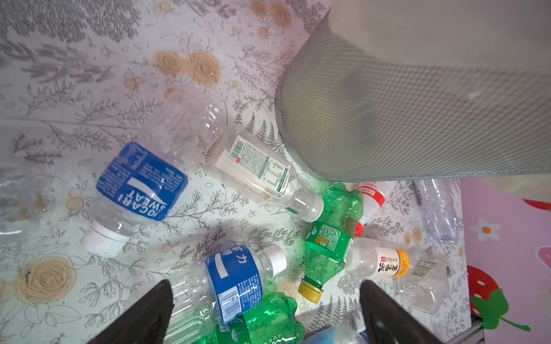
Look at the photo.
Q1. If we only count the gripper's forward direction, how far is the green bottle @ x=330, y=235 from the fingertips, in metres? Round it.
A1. Approx. 0.14 m.

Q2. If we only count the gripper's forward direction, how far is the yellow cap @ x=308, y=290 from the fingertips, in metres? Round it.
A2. Approx. 0.11 m.

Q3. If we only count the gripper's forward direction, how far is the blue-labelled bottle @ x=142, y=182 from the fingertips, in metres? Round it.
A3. Approx. 0.08 m.

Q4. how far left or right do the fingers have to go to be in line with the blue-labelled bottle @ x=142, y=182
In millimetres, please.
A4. Best guess: 102 mm left.

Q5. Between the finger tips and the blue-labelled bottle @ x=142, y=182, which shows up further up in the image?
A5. The blue-labelled bottle @ x=142, y=182 is further up in the image.

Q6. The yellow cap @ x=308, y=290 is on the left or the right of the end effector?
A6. Hmm, right.

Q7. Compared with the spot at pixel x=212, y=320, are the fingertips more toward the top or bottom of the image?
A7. The fingertips are closer to the top edge than the spot at pixel x=212, y=320.

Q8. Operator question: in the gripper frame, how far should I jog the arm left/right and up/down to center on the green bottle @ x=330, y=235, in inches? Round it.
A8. The gripper should go 3 in right and 4 in down.

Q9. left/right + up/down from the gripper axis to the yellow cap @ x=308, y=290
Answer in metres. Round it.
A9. To line the gripper up with the yellow cap @ x=308, y=290 in its own frame, it should move 0.06 m right and 0.15 m down.

